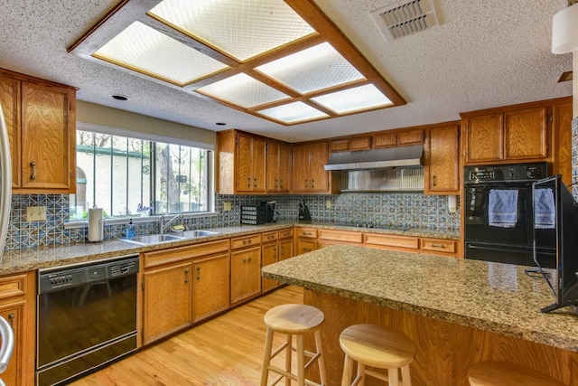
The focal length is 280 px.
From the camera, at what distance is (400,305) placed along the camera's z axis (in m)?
1.17

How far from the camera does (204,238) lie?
9.59 feet

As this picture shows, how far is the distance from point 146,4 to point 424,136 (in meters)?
3.32

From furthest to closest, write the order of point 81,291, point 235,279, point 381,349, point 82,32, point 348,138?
1. point 348,138
2. point 235,279
3. point 81,291
4. point 82,32
5. point 381,349

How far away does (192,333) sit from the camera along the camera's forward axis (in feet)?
8.93

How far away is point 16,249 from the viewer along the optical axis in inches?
87.3

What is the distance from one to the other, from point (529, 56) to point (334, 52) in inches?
48.3

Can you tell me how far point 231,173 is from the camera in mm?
3732

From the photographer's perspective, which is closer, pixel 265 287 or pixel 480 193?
pixel 480 193

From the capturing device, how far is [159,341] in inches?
99.9

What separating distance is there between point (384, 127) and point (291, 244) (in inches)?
83.5

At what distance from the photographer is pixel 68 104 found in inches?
88.9

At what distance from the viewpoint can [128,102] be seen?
2.61 meters

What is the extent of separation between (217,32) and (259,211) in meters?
2.90

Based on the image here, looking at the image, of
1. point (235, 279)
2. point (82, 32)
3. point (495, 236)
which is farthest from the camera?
point (235, 279)

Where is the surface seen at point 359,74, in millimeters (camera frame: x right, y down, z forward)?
(495, -825, 1951)

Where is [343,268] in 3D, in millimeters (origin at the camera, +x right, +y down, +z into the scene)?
(329, 451, 1682)

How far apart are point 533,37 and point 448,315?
1.57 metres

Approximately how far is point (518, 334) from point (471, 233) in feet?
7.31

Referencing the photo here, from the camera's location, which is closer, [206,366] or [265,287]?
[206,366]

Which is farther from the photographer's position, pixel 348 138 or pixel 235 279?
pixel 348 138

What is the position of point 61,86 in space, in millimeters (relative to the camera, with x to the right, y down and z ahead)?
(-1789, -840, 2203)

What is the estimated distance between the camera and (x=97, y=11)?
1328 mm
